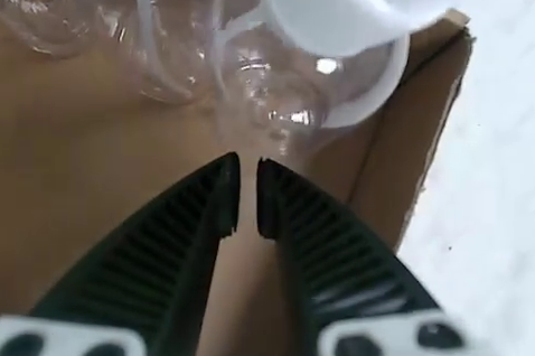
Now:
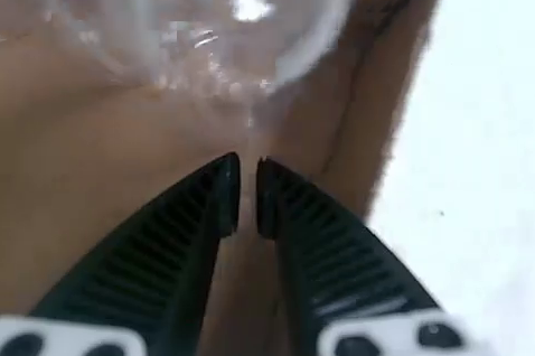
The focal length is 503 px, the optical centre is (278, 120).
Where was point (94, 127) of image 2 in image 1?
[146, 142]
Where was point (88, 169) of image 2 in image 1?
[136, 180]
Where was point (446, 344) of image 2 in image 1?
on the gripper
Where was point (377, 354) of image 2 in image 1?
on the gripper
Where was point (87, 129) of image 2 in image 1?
[139, 144]
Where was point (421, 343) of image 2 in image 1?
on the gripper
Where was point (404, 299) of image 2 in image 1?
on the gripper
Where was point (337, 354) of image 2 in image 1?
on the gripper
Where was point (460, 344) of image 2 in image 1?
on the gripper
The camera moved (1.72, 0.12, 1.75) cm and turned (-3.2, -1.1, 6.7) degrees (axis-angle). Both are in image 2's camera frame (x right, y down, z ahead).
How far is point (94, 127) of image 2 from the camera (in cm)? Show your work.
Same point in image 1: (146, 142)
Lens distortion: small
With the camera's turn undone = (146, 142) rotated by (3.2, 1.1, -6.7) degrees = (158, 129)
Shift in x = 158 - 94 = 64 px
Pixels from centre = 158 - 278 = -120 px
Depth = (focal length * move right - pixels from centre * move ahead) / shift = (503 * 1.72 - (-120) * 1.75) / 64 = (865.16 - (-210)) / 64 = 1075.16 / 64 = 16.8 cm
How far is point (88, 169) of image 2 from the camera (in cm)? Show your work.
Same point in image 1: (136, 180)
Lens distortion: small
With the camera's turn undone = (136, 180) rotated by (3.2, 1.1, -6.7) degrees = (153, 167)
Shift in x = 153 - 88 = 65 px
Pixels from centre = 153 - 278 = -125 px
Depth = (focal length * move right - pixels from centre * move ahead) / shift = (503 * 1.72 - (-125) * 1.75) / 65 = (865.16 - (-218.75)) / 65 = 1083.91 / 65 = 16.7 cm
